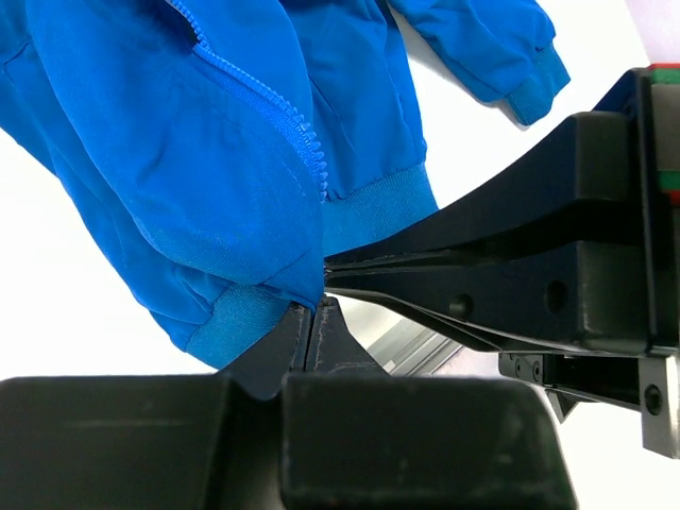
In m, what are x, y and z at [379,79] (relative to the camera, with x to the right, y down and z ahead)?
(0.032, -0.121, 0.279)

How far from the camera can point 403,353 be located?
321 mm

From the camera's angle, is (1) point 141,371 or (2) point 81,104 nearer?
(2) point 81,104

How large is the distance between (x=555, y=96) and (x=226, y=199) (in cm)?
34.5

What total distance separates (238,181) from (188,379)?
10.6 centimetres

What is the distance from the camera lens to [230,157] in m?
0.138

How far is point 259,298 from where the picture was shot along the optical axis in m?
0.163

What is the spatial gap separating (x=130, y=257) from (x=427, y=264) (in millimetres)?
147

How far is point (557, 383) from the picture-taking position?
0.123 meters

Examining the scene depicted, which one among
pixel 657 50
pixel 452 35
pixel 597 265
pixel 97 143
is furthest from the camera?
pixel 657 50

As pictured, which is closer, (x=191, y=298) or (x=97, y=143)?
(x=97, y=143)

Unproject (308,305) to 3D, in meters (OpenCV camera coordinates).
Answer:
(-0.007, 0.015, 0.133)

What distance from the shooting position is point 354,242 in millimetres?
293

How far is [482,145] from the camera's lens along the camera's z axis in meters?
0.356

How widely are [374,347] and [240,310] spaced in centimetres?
16.3

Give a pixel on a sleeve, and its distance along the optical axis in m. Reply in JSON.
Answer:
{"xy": [499, 52], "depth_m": 0.320}

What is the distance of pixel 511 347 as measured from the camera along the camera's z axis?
138mm

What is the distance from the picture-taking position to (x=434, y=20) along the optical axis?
0.303 meters
